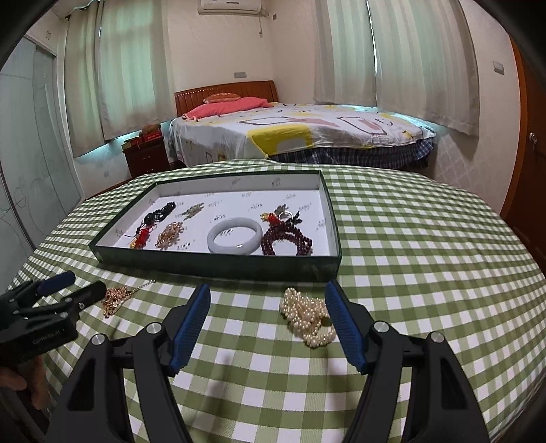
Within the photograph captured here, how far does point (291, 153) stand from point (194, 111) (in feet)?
6.01

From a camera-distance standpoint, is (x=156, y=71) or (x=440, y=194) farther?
(x=156, y=71)

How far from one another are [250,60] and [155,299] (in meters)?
3.08

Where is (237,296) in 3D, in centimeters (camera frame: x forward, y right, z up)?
(19.0, -2.7, -5.9)

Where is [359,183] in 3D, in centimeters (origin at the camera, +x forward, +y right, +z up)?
(36.6, 17.8, 9.6)

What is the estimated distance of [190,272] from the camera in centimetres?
21.2

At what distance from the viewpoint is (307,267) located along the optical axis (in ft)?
0.59

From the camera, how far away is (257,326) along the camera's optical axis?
6.41 inches

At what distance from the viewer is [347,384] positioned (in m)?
0.11

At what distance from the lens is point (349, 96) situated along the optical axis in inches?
58.35

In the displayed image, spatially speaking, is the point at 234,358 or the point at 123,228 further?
the point at 123,228

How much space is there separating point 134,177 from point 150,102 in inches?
35.67

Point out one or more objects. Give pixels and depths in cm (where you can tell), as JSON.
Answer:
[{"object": "white bangle", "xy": [235, 236]}, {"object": "table", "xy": [426, 272], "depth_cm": 18.1}, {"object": "tangled gold necklace", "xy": [116, 298]}, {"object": "pearl necklace", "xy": [308, 315]}, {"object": "dark green tray", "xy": [218, 264], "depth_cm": 19.5}, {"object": "dark wooden nightstand", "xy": [146, 156], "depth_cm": 181.1}]

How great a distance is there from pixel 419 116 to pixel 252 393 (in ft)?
5.64

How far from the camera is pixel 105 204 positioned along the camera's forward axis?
43.7 cm

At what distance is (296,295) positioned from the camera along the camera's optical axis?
0.559ft

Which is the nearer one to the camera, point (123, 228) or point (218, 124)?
point (123, 228)

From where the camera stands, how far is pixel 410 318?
14.4cm
